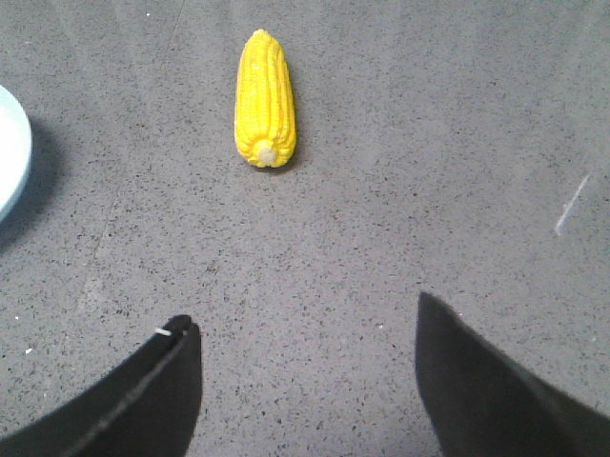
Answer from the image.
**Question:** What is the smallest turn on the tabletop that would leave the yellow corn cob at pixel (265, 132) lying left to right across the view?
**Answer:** roughly 86 degrees

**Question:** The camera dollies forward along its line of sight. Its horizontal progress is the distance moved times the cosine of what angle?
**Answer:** roughly 52 degrees

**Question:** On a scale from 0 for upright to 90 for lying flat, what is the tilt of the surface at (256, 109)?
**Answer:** roughly 85 degrees

